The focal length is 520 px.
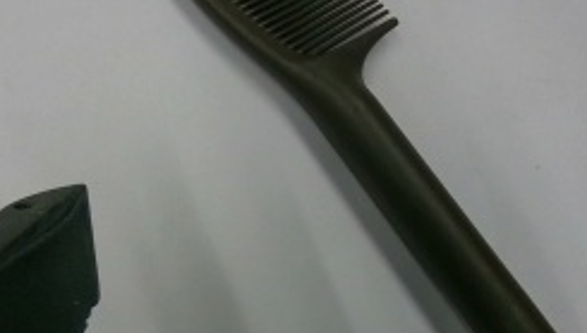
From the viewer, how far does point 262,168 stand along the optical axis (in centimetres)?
15.6

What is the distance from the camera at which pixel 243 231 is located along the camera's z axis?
151mm

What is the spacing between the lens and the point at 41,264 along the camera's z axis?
0.233 feet

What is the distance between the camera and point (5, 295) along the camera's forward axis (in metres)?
0.064

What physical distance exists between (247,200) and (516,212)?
0.090m

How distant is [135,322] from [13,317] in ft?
0.254

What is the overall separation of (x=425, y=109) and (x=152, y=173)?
9.0cm

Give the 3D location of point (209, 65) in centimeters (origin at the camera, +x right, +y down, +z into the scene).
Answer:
(-2.6, -3.1, 16.1)

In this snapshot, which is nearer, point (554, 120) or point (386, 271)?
point (386, 271)

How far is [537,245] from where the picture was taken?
17.0 cm

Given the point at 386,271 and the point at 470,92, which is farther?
the point at 470,92

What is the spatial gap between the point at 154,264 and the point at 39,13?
3.18 inches

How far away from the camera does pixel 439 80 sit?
17.7 cm

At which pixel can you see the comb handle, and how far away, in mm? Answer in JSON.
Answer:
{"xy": [420, 214], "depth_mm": 149}

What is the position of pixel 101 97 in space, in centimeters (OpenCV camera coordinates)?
(-5.5, -2.0, 15.1)

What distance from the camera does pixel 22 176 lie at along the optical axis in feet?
0.463

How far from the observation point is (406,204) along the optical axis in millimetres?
150
